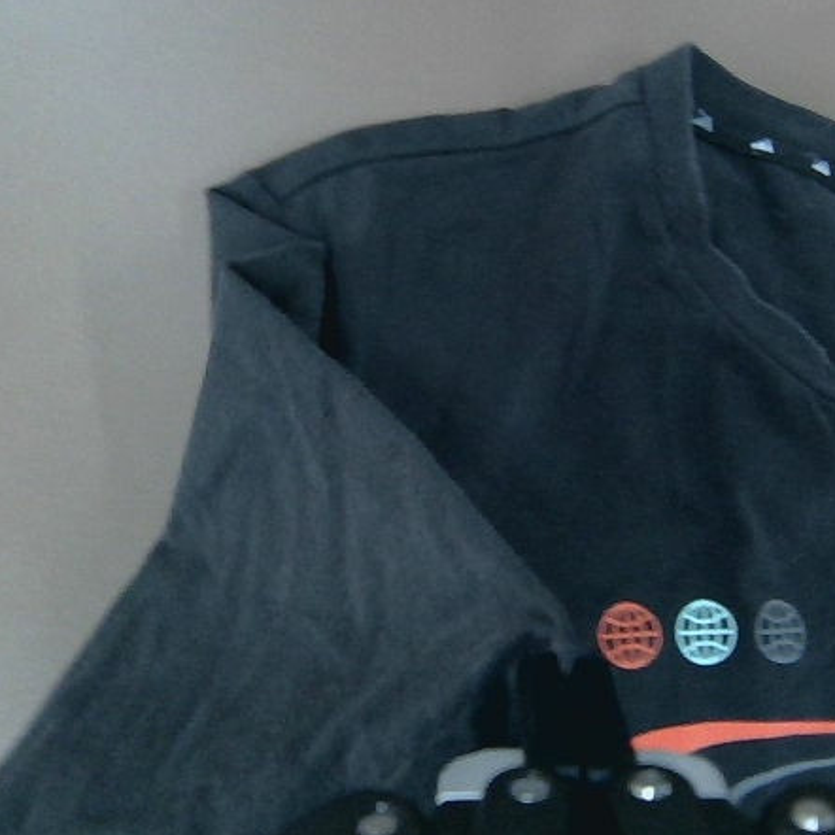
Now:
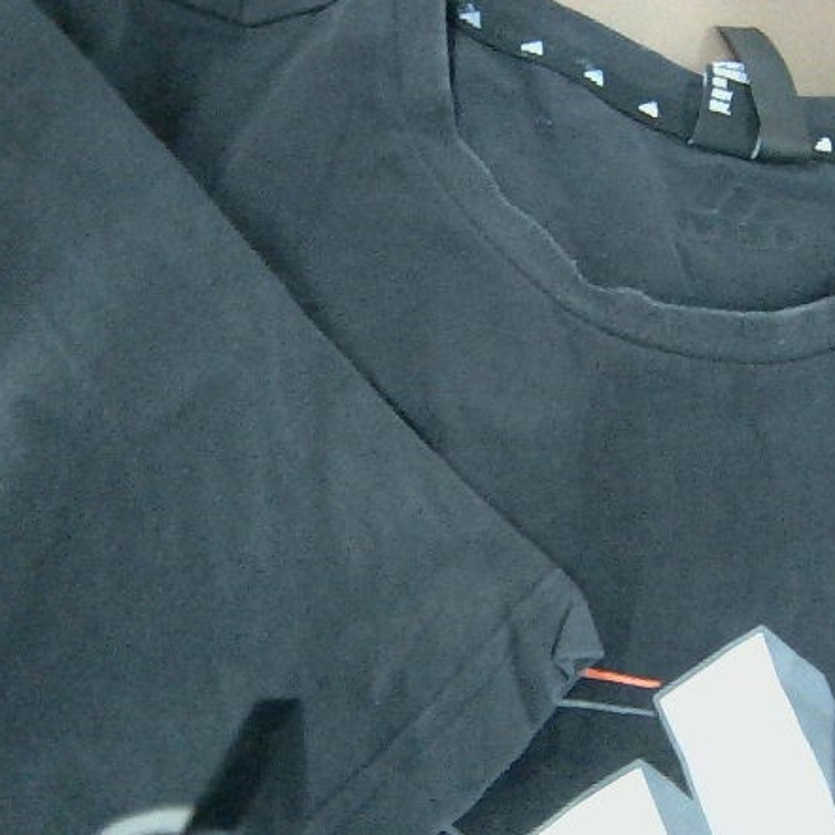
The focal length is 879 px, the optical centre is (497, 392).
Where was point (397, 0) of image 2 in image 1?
[651, 124]
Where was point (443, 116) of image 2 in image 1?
[700, 228]
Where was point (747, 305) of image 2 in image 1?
out of view
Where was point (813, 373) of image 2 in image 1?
out of view
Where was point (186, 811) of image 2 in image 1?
out of view
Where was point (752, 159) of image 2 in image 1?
out of view
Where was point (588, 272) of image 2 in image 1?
out of view
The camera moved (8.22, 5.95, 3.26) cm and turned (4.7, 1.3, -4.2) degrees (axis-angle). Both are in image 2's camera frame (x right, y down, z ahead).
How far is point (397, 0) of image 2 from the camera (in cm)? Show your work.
Match in image 1: (651, 124)
Lens distortion: small
Without the rotation = (651, 124) rotated by (-4.7, -1.3, 4.2) degrees = (644, 213)
Shift in x = 644 - 397 = 247 px
Pixels from centre = 644 - 497 = 147 px
Depth = (focal length * move right - pixels from centre * move ahead) / shift = (879 * 8.22 - 147 * 3.26) / 247 = (7225.38 - 479.22) / 247 = 6746.16 / 247 = 27.3 cm
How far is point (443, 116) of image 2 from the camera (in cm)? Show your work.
Match in image 1: (700, 228)
Lens distortion: small
Without the rotation = (700, 228) rotated by (-4.7, -1.3, 4.2) degrees = (686, 316)
Shift in x = 686 - 443 = 243 px
Pixels from centre = 686 - 497 = 189 px
Depth = (focal length * move right - pixels from centre * move ahead) / shift = (879 * 8.22 - 189 * 3.26) / 243 = (7225.38 - 616.14) / 243 = 6609.24 / 243 = 27.2 cm
